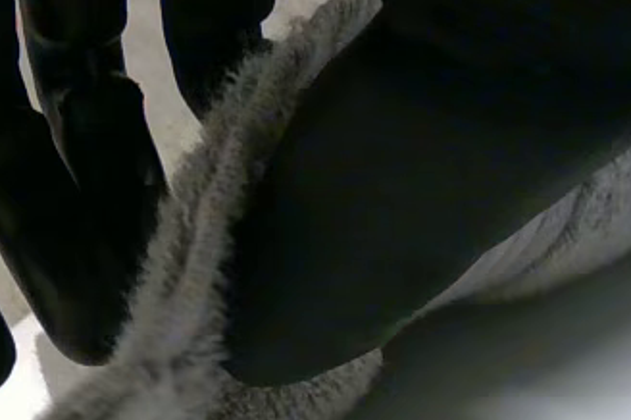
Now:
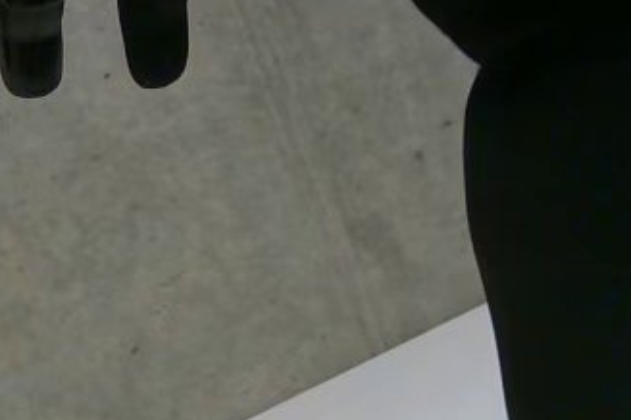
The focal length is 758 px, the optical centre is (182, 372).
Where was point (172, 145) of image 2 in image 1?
out of view
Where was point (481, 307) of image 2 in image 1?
out of view
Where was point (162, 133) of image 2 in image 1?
out of view
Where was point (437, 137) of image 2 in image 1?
out of view
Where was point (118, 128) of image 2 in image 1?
out of view
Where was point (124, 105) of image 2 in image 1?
out of view
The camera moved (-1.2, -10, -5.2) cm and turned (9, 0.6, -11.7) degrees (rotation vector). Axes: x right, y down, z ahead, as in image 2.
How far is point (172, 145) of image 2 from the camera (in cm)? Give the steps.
In image 1: out of view, so can't triangulate
Depth ≈ 63.6 cm
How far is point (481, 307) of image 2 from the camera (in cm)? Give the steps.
In image 1: out of view, so can't triangulate
Depth ≈ 70.6 cm
